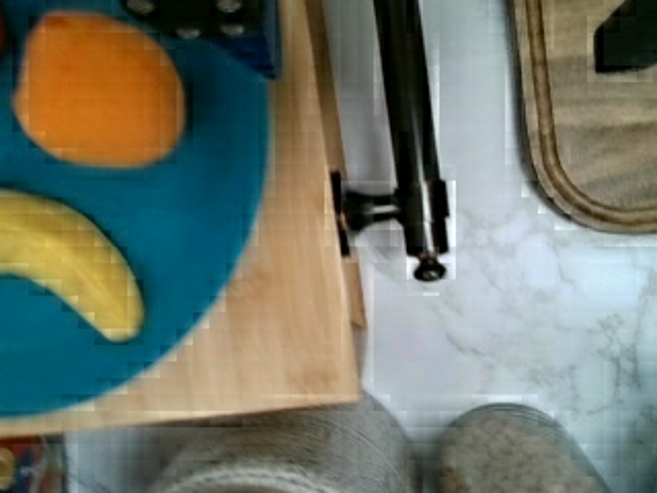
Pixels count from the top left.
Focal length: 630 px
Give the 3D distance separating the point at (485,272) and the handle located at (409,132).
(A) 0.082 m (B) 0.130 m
B
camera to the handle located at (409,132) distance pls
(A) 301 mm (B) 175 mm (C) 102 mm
A
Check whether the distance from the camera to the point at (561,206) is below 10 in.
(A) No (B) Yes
A
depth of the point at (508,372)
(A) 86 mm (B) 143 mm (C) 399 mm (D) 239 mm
C
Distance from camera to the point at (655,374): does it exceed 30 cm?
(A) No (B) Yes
B
